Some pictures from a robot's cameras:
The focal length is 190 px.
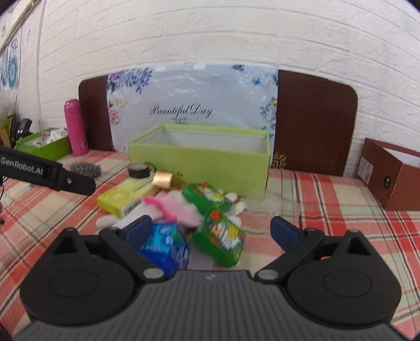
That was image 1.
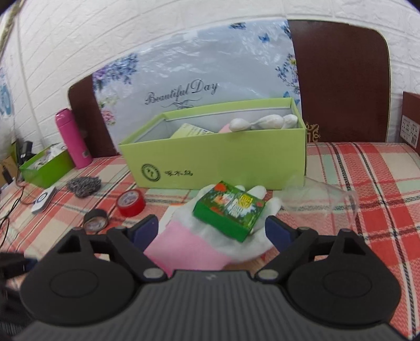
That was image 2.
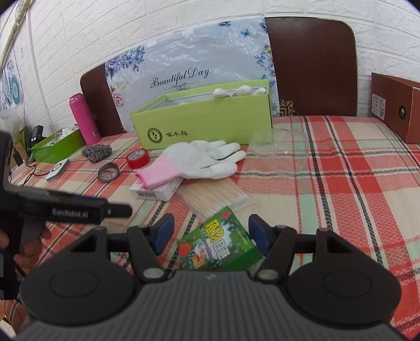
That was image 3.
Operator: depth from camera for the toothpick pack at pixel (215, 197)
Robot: about 23.6 cm
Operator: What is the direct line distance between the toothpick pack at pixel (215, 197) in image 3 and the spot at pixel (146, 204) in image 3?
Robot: about 10.0 cm
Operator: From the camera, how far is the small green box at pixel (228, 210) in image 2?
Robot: about 19.3 cm
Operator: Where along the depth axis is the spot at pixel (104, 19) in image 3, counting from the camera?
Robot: about 41.4 cm
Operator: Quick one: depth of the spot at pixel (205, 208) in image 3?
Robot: about 22.2 cm
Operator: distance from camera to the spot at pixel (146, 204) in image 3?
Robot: about 26.0 cm
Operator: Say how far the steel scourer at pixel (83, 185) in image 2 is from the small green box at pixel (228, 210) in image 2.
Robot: about 30.6 cm
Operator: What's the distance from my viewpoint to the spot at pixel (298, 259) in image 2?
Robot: about 6.3 cm
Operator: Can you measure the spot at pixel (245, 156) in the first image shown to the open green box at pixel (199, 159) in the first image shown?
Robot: about 8.2 cm
